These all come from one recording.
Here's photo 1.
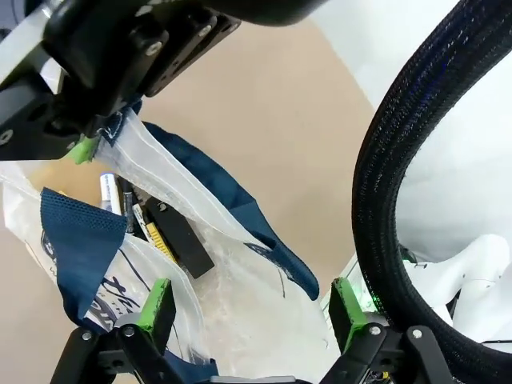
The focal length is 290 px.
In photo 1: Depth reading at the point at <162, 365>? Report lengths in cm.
7.9
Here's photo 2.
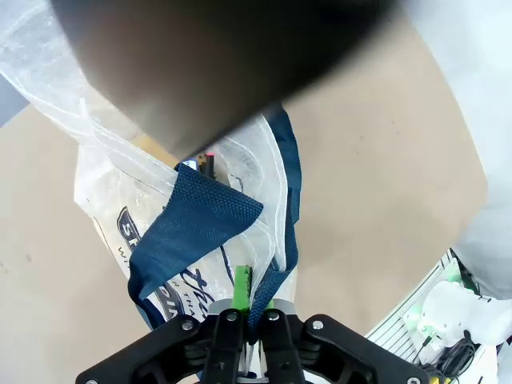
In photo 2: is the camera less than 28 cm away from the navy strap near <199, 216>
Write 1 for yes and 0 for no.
1
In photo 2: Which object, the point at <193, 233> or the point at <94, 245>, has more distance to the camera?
point at <94, 245>
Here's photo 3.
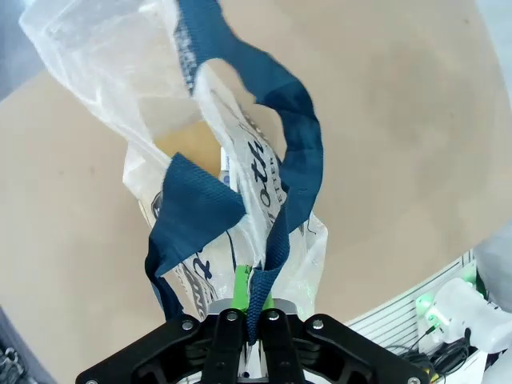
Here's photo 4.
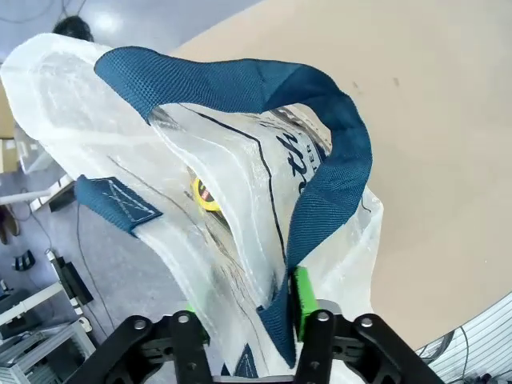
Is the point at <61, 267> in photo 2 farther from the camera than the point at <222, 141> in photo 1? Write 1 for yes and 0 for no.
0
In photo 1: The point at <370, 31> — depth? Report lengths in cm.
77.6
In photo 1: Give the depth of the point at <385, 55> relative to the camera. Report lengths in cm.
81.4
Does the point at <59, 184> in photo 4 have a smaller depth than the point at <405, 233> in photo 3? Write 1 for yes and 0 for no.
0
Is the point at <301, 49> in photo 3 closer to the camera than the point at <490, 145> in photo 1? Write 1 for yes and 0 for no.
1
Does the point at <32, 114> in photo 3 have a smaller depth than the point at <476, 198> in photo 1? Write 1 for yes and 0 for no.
1
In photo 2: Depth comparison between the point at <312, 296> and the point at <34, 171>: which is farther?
point at <312, 296>
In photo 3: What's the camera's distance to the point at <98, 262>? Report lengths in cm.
40.2
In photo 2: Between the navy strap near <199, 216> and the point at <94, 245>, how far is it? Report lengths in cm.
29.2
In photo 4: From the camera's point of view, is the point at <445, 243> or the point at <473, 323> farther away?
point at <473, 323>
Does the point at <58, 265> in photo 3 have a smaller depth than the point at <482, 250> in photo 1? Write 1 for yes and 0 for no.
1
